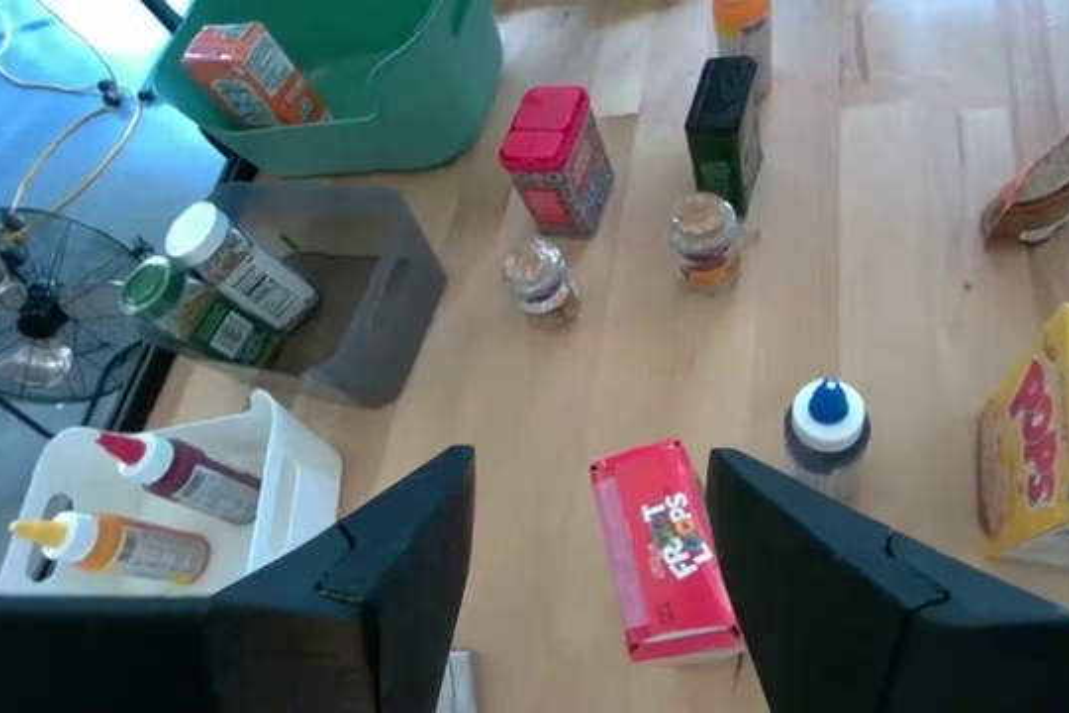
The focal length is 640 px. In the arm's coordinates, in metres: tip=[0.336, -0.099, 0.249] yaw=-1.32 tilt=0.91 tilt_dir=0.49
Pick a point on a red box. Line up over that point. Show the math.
Red box: at (658, 541)
Spot straight below the gripper: (675, 602)
Gap right in the picture ≈ -0.004 m
Gap up in the picture ≈ 0.021 m
Picture right, in the arm's axes = (cos(yaw), sin(yaw)) = (cos(-1.32), sin(-1.32)) = (0.248, -0.969)
Picture up, in the arm's axes = (-sin(yaw), cos(yaw)) = (0.969, 0.248)
Move = gap right · picture right + gap up · picture up = -0.004 · (0.248, -0.969) + 0.021 · (0.969, 0.248) = (0.019, 0.009) m
New position = tip + move = (0.336, -0.099) + (0.019, 0.009) = (0.355, -0.090) m
Distance to move = √(0.019² + 0.009²) = 0.021 m
Lined up to begin with (within 0.02 m)? 0.021 ≥ 0.02, so no
